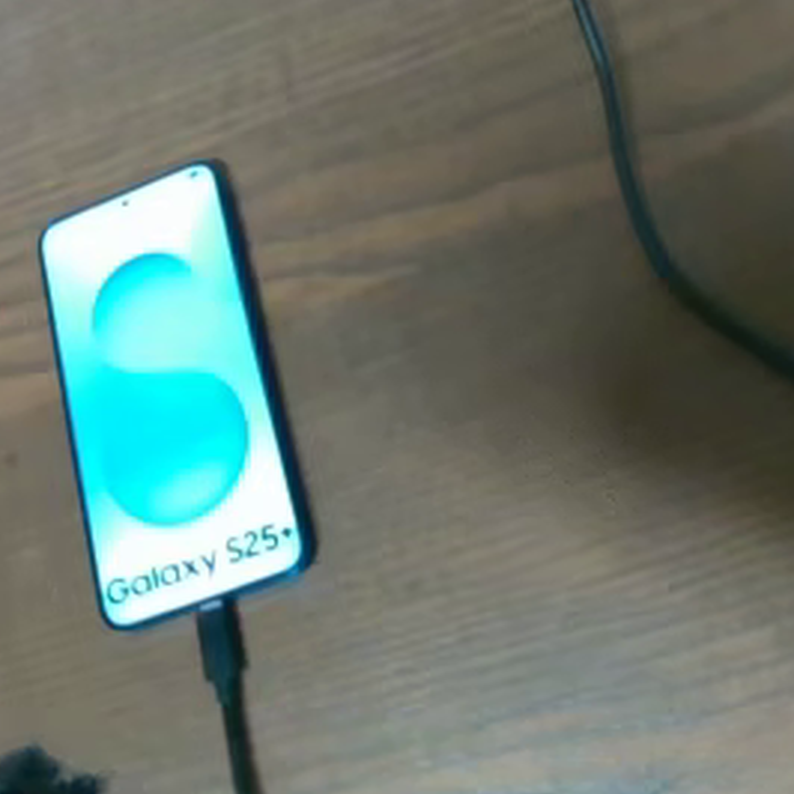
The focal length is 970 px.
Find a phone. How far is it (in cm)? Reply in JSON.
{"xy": [174, 416], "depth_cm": 32.7}
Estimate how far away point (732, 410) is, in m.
0.30
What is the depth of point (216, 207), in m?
0.34
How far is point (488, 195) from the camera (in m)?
0.33
